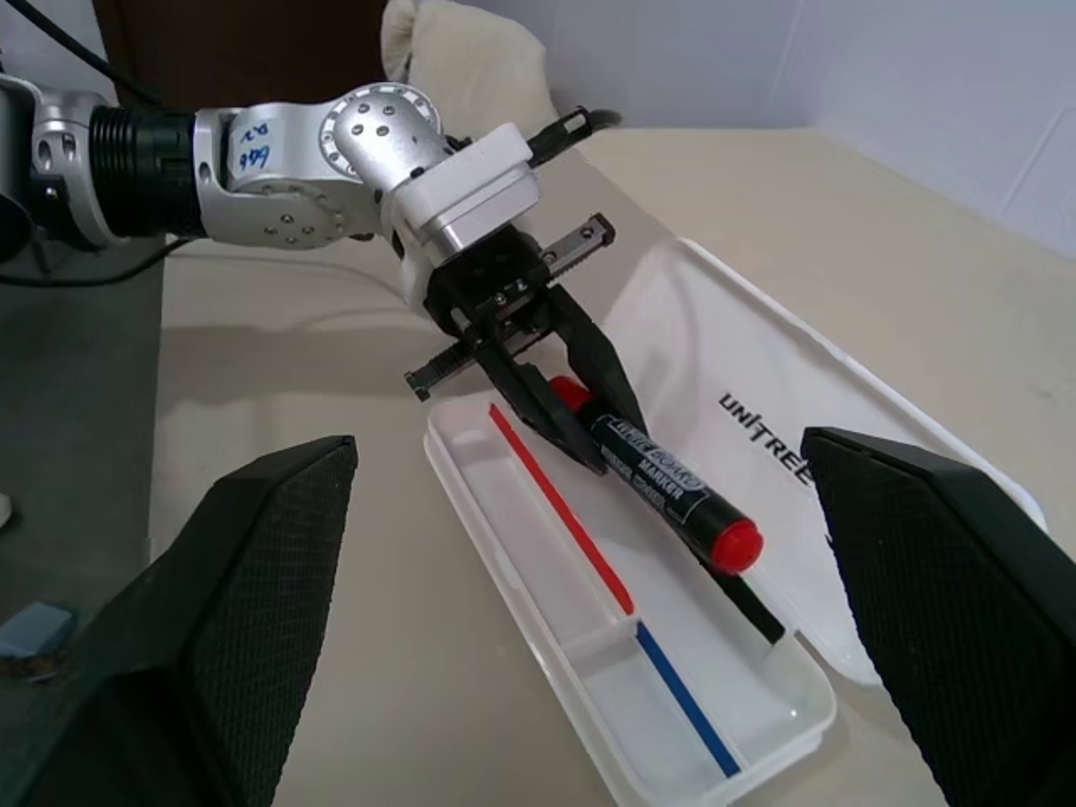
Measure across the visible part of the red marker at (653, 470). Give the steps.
True span ≈ 1.8 cm
Opposite edges: (636, 491), (668, 453)
Span in pixels = √((668 − 636)² + (491 − 453)²) = 50 px
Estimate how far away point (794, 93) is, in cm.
83.9
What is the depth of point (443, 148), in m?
0.28
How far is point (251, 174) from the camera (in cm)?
28.2
